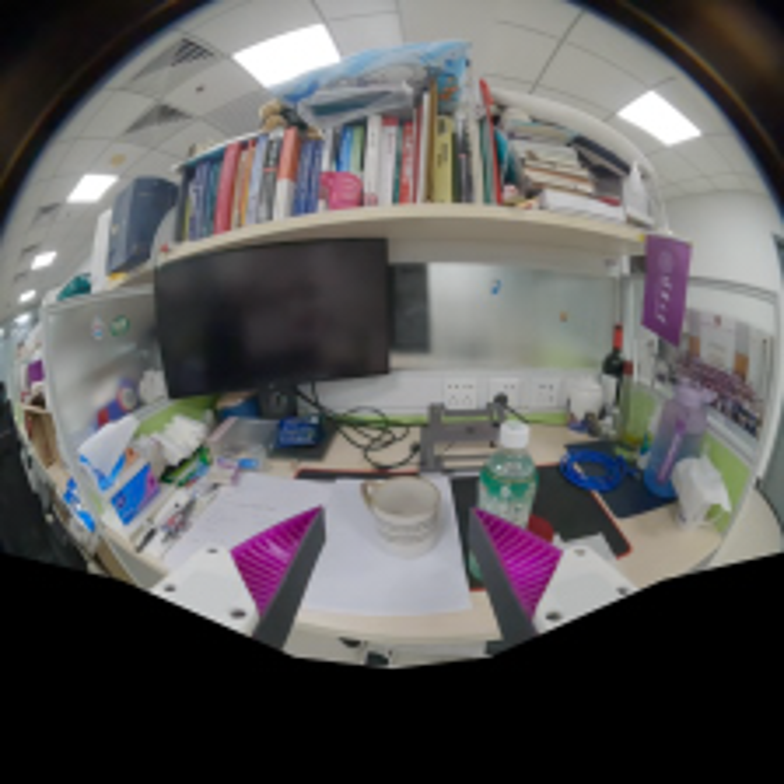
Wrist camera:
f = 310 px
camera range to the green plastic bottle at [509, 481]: 26.3 centimetres
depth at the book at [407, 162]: 44.8 centimetres
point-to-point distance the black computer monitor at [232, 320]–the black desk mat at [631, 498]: 89.1 centimetres
